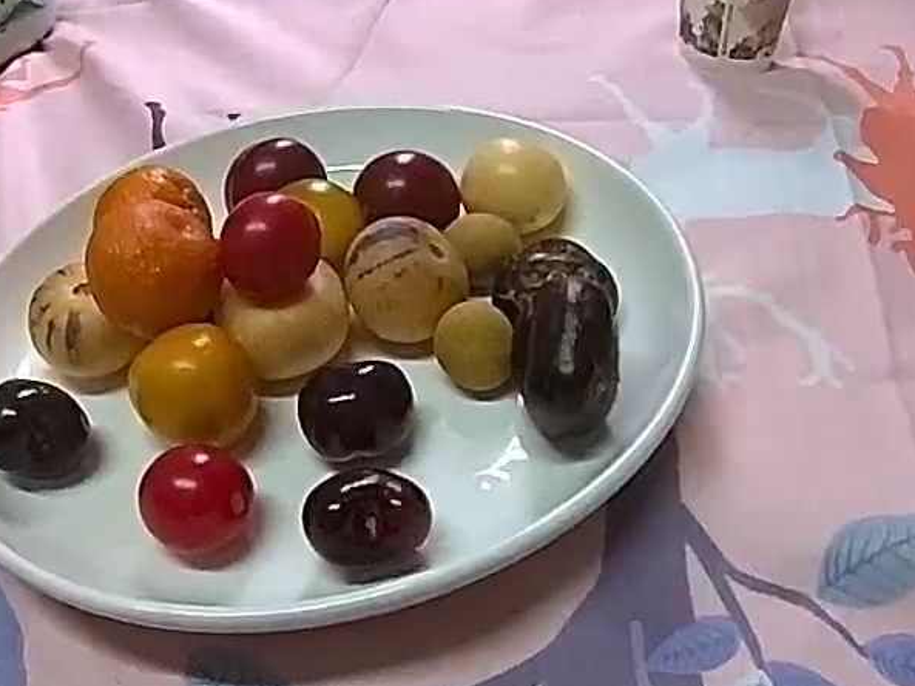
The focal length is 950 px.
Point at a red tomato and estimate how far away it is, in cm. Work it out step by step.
Position in the image: (195, 497)
Edges: (189, 556), (203, 446)
Apparent size = √((203 − 189)² + (556 − 446)²) = 111 px
Actual size ≈ 3.0 cm
Depth = focal length × actual size / apparent size = 950 × 3.0 / 111 = 25.7 cm
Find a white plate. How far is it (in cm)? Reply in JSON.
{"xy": [503, 489], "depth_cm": 26.9}
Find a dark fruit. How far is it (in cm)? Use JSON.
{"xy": [31, 427], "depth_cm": 25.7}
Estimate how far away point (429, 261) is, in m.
0.293
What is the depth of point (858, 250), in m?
0.346
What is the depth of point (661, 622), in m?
0.247
